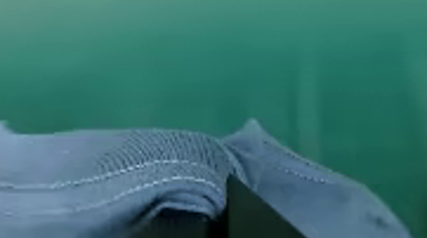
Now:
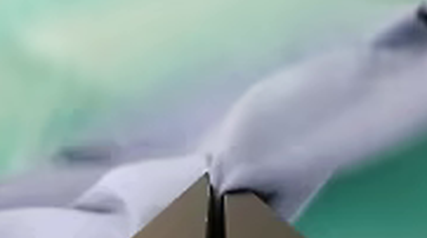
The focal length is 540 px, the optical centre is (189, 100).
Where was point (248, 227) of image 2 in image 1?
on the gripper
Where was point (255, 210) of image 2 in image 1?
on the gripper
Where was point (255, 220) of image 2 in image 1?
on the gripper
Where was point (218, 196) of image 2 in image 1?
on the gripper
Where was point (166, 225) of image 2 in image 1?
on the gripper
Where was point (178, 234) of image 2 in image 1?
on the gripper
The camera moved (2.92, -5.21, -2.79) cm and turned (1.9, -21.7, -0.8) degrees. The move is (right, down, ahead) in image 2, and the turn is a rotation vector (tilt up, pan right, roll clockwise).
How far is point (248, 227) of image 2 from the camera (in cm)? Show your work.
Match in image 1: it moves with the camera, so can't triangulate
Estimated depth ≈ 12.5 cm
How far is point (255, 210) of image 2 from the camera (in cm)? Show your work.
Match in image 1: it moves with the camera, so can't triangulate
Estimated depth ≈ 13.5 cm
